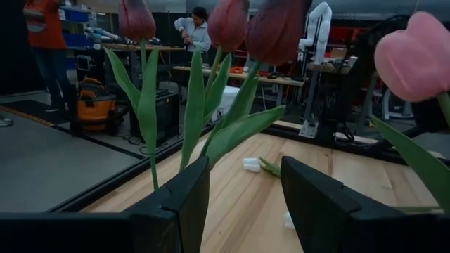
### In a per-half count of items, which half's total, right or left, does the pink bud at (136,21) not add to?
Right.

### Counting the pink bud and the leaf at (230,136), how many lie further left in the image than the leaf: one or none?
One.

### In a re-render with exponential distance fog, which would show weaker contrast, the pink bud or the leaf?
The pink bud.

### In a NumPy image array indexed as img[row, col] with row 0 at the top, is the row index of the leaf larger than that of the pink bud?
Yes.

